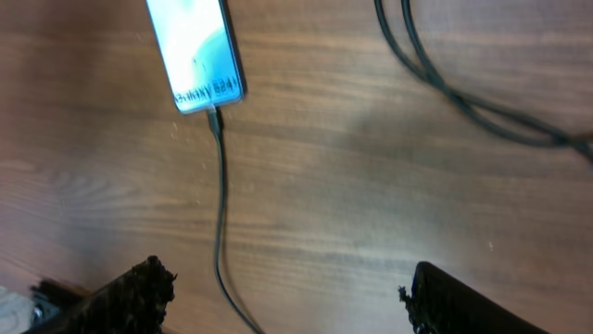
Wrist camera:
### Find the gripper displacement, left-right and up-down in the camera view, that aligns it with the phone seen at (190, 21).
3.4 inches left and 3.0 inches up, roughly.

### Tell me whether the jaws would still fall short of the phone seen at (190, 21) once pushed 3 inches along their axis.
yes

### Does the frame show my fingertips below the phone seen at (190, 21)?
Yes.

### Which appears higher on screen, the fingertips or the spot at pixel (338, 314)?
In the 2D image, the fingertips appear higher than the spot at pixel (338, 314).

